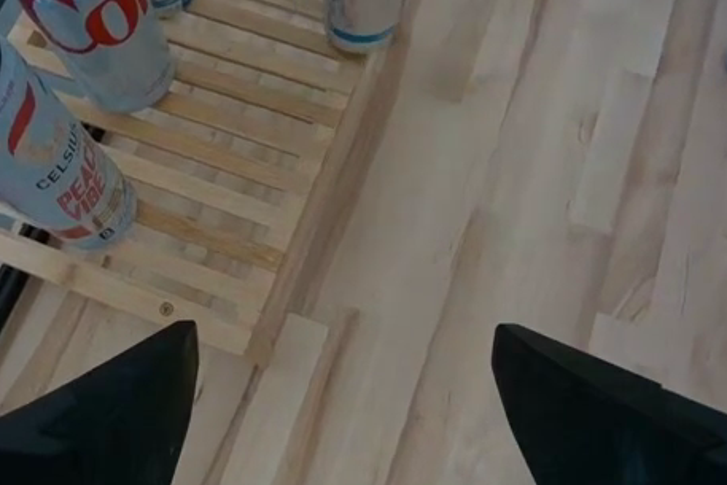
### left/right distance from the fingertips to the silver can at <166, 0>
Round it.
It's 11 centimeters to the left.

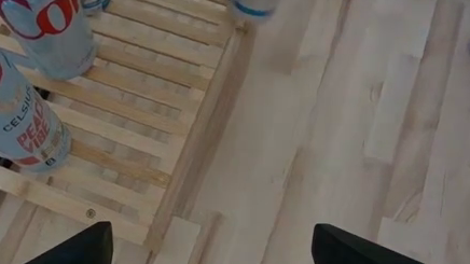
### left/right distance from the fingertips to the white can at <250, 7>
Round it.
It's 5 centimeters to the right.

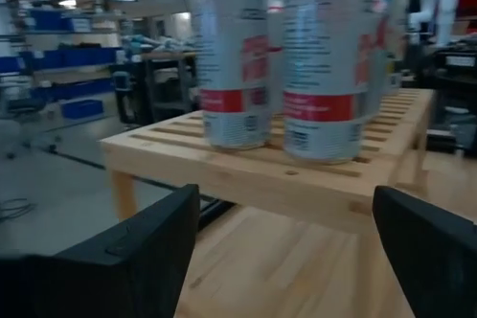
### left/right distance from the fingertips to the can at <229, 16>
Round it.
It's 4 centimeters to the left.

